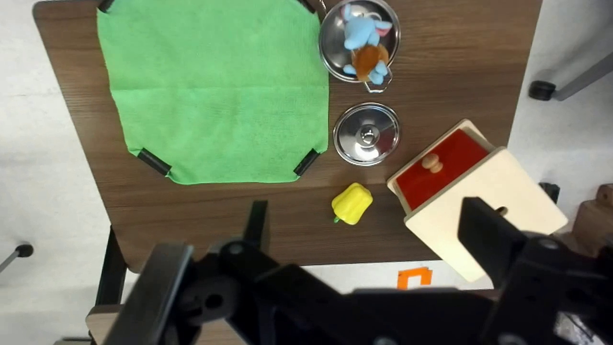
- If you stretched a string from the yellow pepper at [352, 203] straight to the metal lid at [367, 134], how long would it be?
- 105 mm
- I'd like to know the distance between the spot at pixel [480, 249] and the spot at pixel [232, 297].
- 99 mm
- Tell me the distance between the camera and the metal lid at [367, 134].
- 508 mm
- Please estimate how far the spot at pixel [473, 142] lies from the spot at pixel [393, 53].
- 152 mm
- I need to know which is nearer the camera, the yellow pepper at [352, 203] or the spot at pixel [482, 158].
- the spot at pixel [482, 158]
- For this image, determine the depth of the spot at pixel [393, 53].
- 447 mm
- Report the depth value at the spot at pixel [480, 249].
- 143 mm
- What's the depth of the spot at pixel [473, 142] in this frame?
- 446 mm
